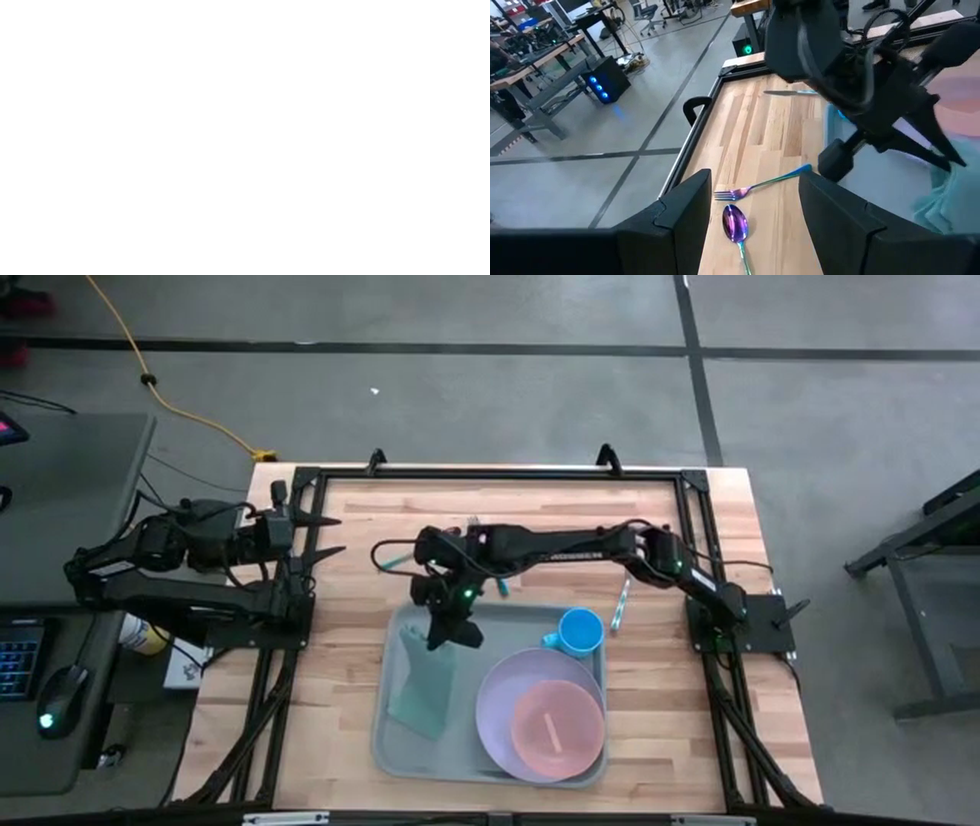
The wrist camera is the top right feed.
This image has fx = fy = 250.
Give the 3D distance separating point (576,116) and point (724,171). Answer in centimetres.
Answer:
around 365.8 cm
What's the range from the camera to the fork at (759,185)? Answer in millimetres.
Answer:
around 497 mm
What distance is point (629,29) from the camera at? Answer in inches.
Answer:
around 210.1 in
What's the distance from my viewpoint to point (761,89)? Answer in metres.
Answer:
around 0.770 m
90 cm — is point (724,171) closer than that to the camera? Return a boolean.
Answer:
true
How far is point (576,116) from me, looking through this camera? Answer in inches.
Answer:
around 135.5 in
